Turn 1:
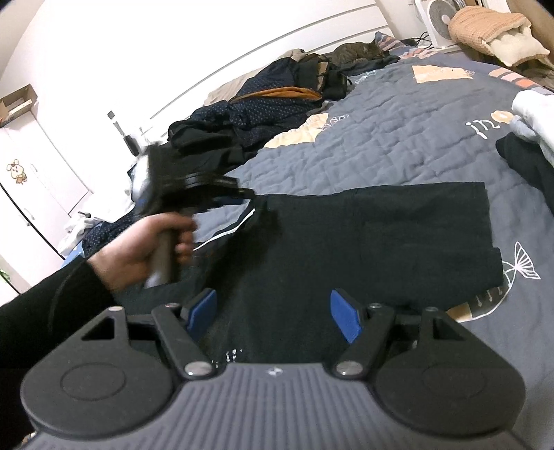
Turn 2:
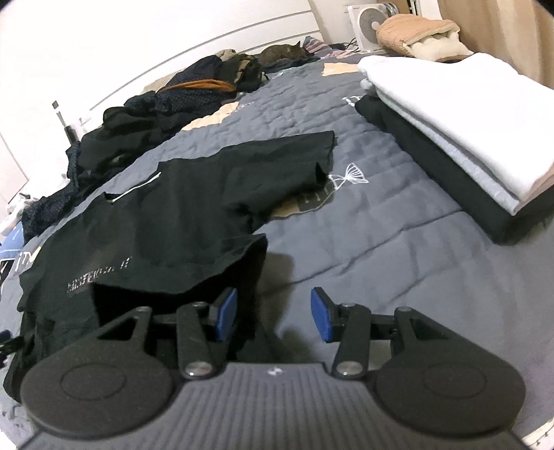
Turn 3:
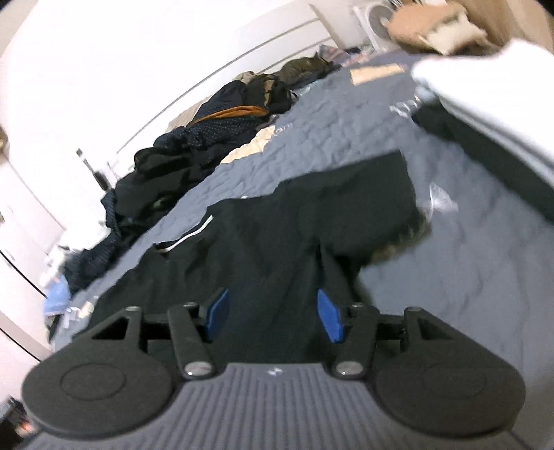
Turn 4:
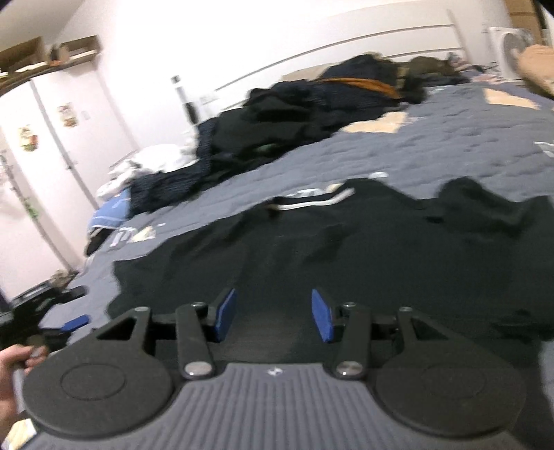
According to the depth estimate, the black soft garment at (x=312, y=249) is 32 cm from the camera.
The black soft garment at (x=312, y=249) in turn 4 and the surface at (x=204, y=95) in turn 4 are 187 cm apart.
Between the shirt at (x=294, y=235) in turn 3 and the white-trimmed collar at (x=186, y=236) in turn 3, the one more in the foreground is the shirt.
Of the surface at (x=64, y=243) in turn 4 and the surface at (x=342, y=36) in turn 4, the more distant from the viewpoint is the surface at (x=64, y=243) in turn 4.
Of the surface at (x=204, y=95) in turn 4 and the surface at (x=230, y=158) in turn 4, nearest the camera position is the surface at (x=230, y=158) in turn 4.
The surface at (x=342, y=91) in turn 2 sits 55 cm from the camera.
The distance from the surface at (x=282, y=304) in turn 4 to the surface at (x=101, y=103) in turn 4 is 261 cm.
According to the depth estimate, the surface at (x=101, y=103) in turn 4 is 182 cm from the camera.
